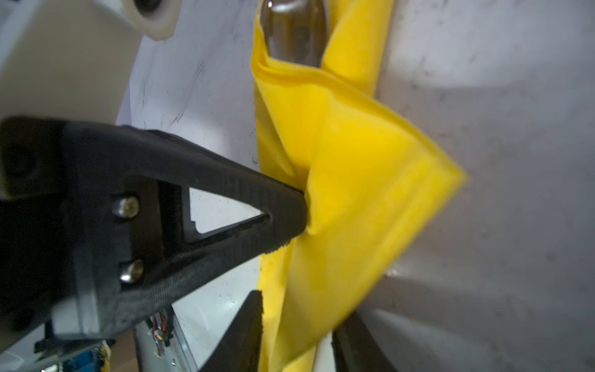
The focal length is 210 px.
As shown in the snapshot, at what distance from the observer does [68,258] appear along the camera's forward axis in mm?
63

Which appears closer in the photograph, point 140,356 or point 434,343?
point 434,343

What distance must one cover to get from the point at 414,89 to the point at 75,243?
113mm

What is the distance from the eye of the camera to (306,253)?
8.7cm

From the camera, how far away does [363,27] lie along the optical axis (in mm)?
65

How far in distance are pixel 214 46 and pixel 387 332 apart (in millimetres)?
201

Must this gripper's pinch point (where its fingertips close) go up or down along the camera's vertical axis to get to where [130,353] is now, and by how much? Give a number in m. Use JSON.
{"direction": "down", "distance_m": 0.437}

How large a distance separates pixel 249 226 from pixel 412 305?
66 mm

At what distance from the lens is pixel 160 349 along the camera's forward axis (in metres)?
0.36

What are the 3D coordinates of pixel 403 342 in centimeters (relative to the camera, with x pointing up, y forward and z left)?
(-5.7, 7.8, -4.1)

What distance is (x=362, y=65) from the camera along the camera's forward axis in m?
0.07

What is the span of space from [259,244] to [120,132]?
0.06 metres

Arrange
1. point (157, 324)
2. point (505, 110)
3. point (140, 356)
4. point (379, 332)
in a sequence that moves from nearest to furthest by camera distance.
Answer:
point (505, 110)
point (379, 332)
point (157, 324)
point (140, 356)

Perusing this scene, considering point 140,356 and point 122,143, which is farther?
point 140,356

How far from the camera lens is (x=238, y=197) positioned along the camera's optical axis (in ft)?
0.25

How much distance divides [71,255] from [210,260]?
1.56 inches

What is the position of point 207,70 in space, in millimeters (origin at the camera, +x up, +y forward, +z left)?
(86, 177, 73)

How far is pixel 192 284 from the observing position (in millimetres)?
76

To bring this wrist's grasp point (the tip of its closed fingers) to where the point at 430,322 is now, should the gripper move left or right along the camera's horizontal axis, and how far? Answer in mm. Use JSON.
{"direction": "right", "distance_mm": 47}

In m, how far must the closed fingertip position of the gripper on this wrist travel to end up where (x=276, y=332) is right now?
0.02

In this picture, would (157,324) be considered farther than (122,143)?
Yes

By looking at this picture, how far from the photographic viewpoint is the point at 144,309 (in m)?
0.07

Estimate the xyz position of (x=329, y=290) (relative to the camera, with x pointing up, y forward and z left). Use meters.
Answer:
(-0.039, 0.079, -0.014)

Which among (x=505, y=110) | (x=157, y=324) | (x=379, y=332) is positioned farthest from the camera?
(x=157, y=324)

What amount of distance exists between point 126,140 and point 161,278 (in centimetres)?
4.5

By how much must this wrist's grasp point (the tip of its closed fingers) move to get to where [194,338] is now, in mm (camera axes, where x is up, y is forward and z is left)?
(-130, 160, 120)

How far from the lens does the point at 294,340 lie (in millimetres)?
87
